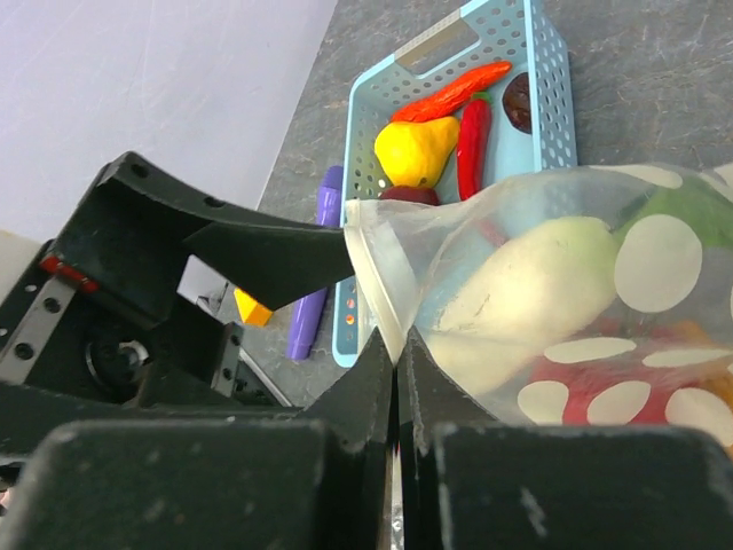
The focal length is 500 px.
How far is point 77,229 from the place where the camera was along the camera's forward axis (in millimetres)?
197

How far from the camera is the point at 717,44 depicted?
330mm

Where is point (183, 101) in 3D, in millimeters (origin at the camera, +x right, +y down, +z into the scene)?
(-271, -260, 760)

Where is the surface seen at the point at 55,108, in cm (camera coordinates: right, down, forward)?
(-40.8, -22.0, 67.9)

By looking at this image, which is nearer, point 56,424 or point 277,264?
point 56,424

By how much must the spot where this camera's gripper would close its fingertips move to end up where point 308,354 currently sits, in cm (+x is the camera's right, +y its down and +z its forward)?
(-7.7, 7.8, 45.2)

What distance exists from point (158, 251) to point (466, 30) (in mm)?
336

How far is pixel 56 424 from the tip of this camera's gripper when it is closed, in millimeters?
99

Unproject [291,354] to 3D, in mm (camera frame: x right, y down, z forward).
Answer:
(-87, 94, 593)

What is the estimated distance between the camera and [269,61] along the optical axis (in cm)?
80.8

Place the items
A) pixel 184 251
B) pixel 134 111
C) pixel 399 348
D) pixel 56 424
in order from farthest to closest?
1. pixel 134 111
2. pixel 184 251
3. pixel 56 424
4. pixel 399 348

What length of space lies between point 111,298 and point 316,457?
0.190 metres

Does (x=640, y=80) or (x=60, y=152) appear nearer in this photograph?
(x=640, y=80)

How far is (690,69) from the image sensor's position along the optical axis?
341 millimetres

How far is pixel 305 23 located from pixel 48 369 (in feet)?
2.555

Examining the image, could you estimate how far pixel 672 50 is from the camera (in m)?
0.352

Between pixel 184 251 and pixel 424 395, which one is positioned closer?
pixel 424 395

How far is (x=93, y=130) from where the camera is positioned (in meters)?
0.711

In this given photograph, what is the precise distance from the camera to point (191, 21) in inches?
28.76

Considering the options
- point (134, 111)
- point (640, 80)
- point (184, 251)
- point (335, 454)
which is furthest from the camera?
point (134, 111)

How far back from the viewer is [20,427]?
0.137m

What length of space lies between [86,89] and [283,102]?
0.283 metres

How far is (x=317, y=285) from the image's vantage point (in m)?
0.249

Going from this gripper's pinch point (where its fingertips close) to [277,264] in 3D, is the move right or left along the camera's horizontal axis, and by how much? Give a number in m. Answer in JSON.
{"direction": "left", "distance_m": 0.051}

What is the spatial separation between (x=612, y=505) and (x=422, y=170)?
1.470 feet

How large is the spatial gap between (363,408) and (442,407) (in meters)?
0.013

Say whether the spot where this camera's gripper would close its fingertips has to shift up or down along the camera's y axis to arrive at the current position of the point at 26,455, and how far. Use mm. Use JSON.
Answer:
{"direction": "down", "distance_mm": 30}
